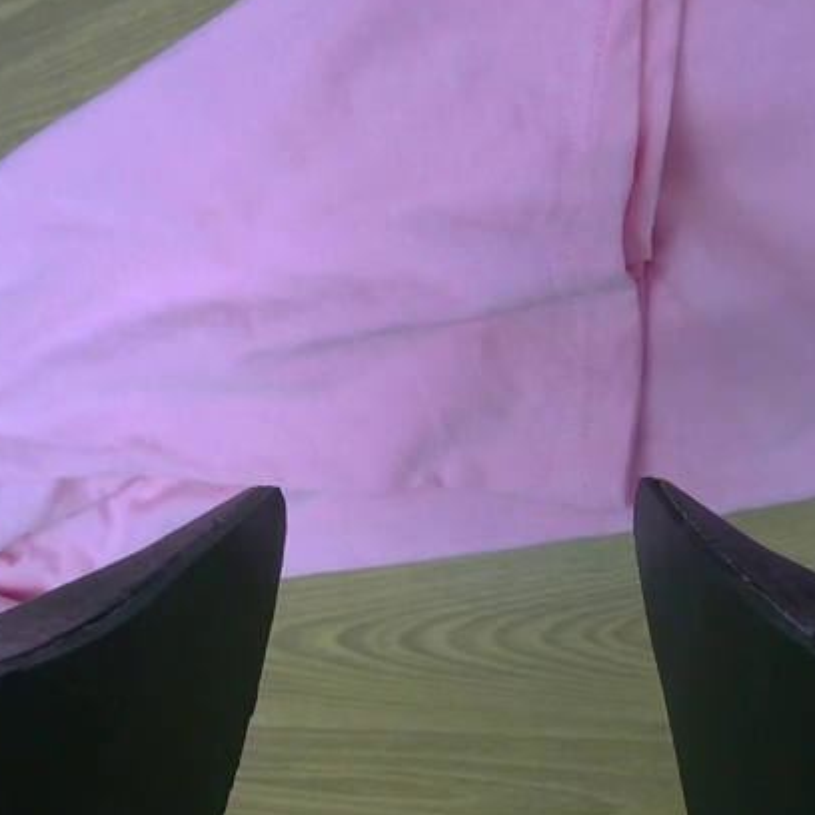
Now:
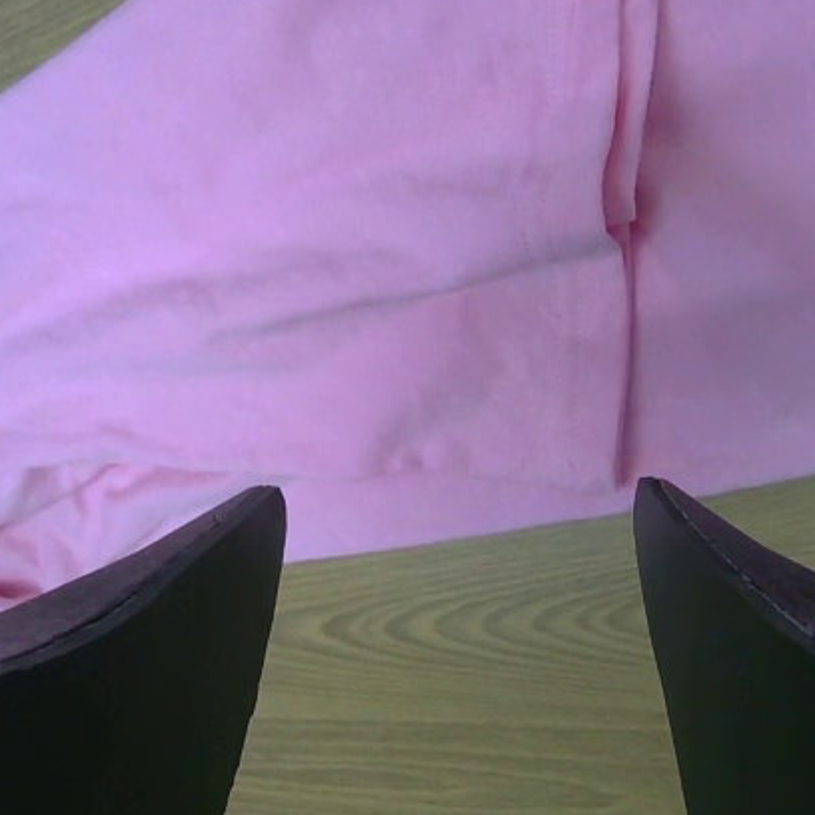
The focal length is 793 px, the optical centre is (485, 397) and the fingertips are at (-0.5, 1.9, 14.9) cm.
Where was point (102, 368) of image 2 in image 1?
[135, 384]
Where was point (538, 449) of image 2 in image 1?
[553, 470]
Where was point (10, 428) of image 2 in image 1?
[42, 439]
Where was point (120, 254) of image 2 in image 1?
[159, 277]
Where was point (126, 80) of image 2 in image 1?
[173, 116]
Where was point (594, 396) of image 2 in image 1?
[607, 421]
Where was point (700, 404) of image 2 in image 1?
[706, 430]
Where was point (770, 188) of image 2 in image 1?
[774, 231]
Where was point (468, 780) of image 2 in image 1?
[475, 789]
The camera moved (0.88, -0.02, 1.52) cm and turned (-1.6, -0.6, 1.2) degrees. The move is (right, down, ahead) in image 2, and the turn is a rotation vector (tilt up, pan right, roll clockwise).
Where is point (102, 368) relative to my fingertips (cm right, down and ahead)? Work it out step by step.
In image 1: (135, 384)
Lens distortion: small
Without the rotation = (135, 384) rotated by (1.6, 0.6, -1.2) degrees = (144, 369)
Parallax in x = 144 - 102 = 42 px
Pixels from centre = 144 - 485 = -341 px
Depth = (focal length * move right - pixels from centre * move ahead) / parallax = (793 * 0.88 - (-341) * 1.52) / 42 = (697.84 - (-518.32)) / 42 = 1216.16 / 42 = 29.0 cm
Right of the camera = (x - centre x) * depth / focal length = (102 - 485) * 29.0 / 793 = -14.0 cm
Down from the camera = (y - centre y) * depth / focal length = (368 - 397) * 29.0 / 793 = -1.1 cm
Offset = (right, down, depth) - fingertips = (-14.0, -1.1, 29.0) - (-0.5, 1.9, 14.9) = (-13.5, -3.0, 14.1) cm
Between the fingers? no
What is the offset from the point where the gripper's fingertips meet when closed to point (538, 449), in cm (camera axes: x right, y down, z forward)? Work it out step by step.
In image 1: (553, 470)
Lens distortion: small
Without the rotation = (553, 470) rotated by (1.6, 0.6, -1.2) degrees = (562, 446)
Parallax in x = 562 - 538 = 24 px
Pixels from centre = 562 - 485 = 77 px
Depth = (focal length * move right - pixels from centre * move ahead) / parallax = (793 * 0.88 - 77 * 1.52) / 24 = (697.84 - 117.04) / 24 = 580.8 / 24 = 24.2 cm
Right of the camera = (x - centre x) * depth / focal length = (538 - 485) * 24.2 / 793 = 1.6 cm
Down from the camera = (y - centre y) * depth / focal length = (449 - 397) * 24.2 / 793 = 1.6 cm
Offset = (right, down, depth) - fingertips = (1.6, 1.6, 24.2) - (-0.5, 1.9, 14.9) = (2.1, -0.3, 9.3) cm
Between the fingers? no
